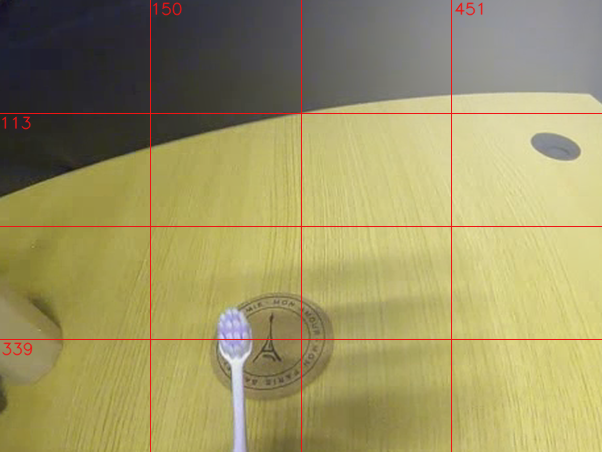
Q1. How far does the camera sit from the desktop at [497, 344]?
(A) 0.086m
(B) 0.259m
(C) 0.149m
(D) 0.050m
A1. B

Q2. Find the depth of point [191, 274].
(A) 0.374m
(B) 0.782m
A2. A

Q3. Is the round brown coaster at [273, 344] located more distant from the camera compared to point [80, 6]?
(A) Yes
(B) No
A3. B

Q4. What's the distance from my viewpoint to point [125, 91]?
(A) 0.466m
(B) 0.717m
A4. A

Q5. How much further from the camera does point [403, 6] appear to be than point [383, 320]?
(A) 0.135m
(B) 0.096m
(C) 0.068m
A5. B

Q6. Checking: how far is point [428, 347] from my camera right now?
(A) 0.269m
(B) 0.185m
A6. A

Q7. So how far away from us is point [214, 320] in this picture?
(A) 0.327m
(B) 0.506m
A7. A

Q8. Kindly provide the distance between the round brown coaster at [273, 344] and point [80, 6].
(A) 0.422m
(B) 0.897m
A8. A

